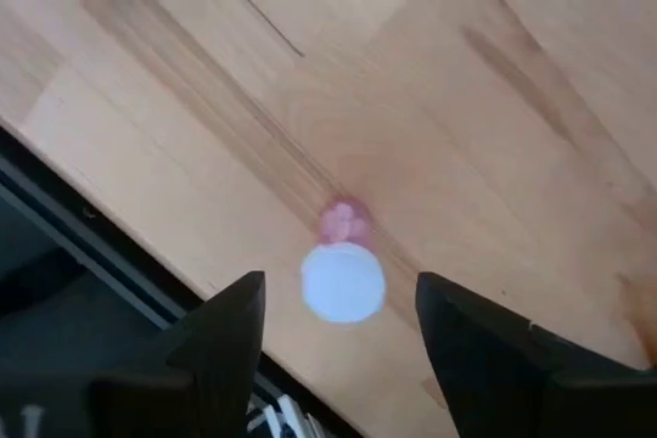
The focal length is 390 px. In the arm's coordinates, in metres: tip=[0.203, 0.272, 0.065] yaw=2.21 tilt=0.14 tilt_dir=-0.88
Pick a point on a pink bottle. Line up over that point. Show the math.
Pink bottle: pixel (342, 270)
Going straight down, the gripper lands at: (350, 265)
Offset right in the image: about -0.003 m
Offset up in the image: about -0.002 m
Image right, in the arm's axes = (cos(yaw), sin(yaw)) = (cos(2.21), sin(2.21)) = (-0.597, 0.803)
Image up, in the arm's axes = (-sin(yaw), cos(yaw)) = (-0.803, -0.597)
Move = offset right * image right + offset up * image up = -0.003 * (-0.597, 0.803) + (-0.002) * (-0.803, -0.597) = (0.003, -0.001) m
New position = tip + move = (0.203, 0.272) + (0.003, -0.001) = (0.206, 0.271) m
Length of the move = sqrt(0.003^2 + (-0.001)^2) = 0.003 m
Lined up before the move (within 0.02 m)? 0.003 < 0.02, so yes
